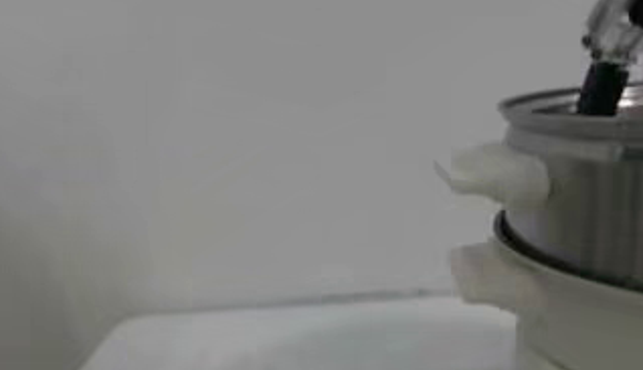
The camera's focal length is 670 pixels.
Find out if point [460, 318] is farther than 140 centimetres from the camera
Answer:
No
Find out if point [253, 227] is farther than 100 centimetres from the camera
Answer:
No
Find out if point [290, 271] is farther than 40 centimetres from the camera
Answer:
Yes
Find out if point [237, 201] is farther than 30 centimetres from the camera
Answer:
Yes
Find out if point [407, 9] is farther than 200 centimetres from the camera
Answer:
No
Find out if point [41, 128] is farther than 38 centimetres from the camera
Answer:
Yes
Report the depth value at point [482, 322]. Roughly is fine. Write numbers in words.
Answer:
Sixty-three centimetres
